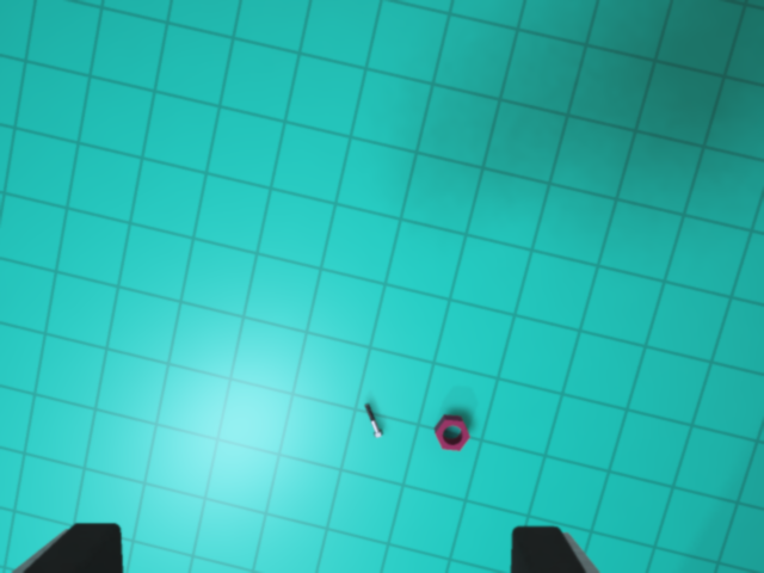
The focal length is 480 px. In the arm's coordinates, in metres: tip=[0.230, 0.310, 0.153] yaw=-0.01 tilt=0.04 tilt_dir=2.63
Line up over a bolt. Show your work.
Bolt: at (374, 421)
Going straight down, the gripper lands at: (371, 358)
Error right in the image ≈ 0.001 m
Error up in the image ≈ -0.034 m
Image right, in the arm's axes = (cos(yaw), sin(yaw)) = (cos(-0.01), sin(-0.01)) = (1.000, -0.010)
Image up, in the arm's axes = (-sin(yaw), cos(yaw)) = (0.010, 1.000)
Move = error right × image right + error up × image up = 0.001 × (1.000, -0.010) + (-0.034) × (0.010, 1.000) = (0.001, -0.034) m
New position = tip + move = (0.230, 0.310) + (0.001, -0.034) = (0.231, 0.276) m
Distance to move = √(0.001² + (-0.034)²) = 0.034 m
Already lined up (within 0.02 m)? 0.034 ≥ 0.02, so no
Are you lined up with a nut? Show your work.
Nut: at (454, 442)
Going straight down, the gripper lands at: (371, 358)
Error right in the image ≈ 0.044 m
Error up in the image ≈ -0.044 m
Image right, in the arm's axes = (cos(yaw), sin(yaw)) = (cos(-0.01), sin(-0.01)) = (1.000, -0.010)
Image up, in the arm's axes = (-sin(yaw), cos(yaw)) = (0.010, 1.000)
Move = error right × image right + error up × image up = 0.044 × (1.000, -0.010) + (-0.044) × (0.010, 1.000) = (0.044, -0.044) m
New position = tip + move = (0.230, 0.310) + (0.044, -0.044) = (0.274, 0.266) m
Distance to move = √(0.044² + (-0.044)²) = 0.062 m
Lined up (within 0.02 m)? 0.062 ≥ 0.02, so no
